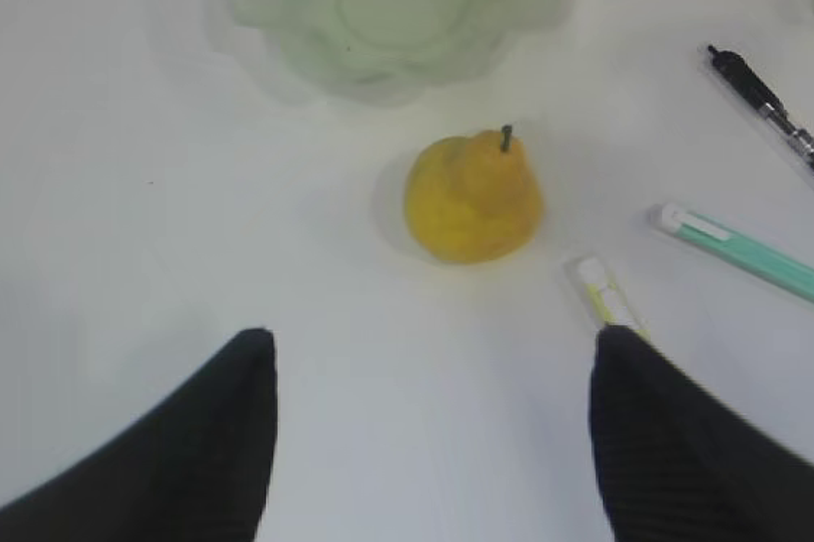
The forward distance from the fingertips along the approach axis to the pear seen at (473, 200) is 0.228 m.
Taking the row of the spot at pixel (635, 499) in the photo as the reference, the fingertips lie above it.
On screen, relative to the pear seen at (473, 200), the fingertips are lower.
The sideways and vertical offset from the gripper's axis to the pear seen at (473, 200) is 0.023 m to the right and 0.059 m down.
